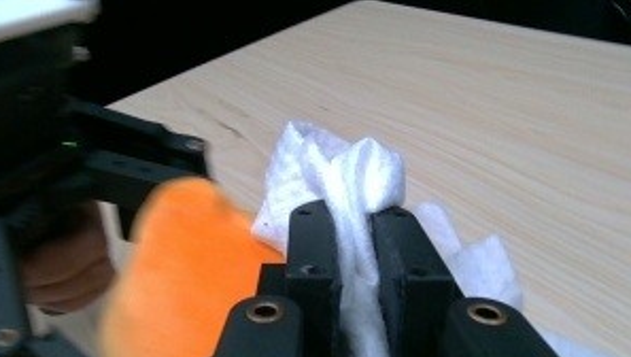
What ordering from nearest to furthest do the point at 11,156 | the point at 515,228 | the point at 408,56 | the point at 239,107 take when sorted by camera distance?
the point at 11,156
the point at 515,228
the point at 239,107
the point at 408,56

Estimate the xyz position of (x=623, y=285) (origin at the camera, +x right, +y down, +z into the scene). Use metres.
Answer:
(0.159, 0.056, 0.239)

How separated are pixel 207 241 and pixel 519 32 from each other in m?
0.500

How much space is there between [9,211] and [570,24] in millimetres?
1726

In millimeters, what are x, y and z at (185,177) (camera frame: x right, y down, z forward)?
(-49, 0, 175)

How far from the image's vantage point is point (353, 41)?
0.573 metres

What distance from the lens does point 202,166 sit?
0.622ft

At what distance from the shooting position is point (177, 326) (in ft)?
0.336

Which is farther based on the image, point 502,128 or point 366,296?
point 502,128

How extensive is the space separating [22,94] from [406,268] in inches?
5.64

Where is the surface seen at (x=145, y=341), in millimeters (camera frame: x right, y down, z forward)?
(-38, 36, 99)

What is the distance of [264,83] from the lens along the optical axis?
511mm

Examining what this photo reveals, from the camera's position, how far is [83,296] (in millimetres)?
206

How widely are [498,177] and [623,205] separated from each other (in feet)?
0.246

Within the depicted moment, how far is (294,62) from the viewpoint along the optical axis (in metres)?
0.549

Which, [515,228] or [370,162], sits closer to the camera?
[370,162]

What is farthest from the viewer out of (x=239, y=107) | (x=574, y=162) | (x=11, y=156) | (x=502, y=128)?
(x=239, y=107)

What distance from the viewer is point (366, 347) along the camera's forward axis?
81 mm

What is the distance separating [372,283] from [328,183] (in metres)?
0.032

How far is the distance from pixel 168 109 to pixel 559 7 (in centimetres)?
145.3

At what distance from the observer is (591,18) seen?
4.897 ft

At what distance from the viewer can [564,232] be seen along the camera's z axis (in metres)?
0.275

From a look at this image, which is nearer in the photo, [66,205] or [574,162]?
[66,205]
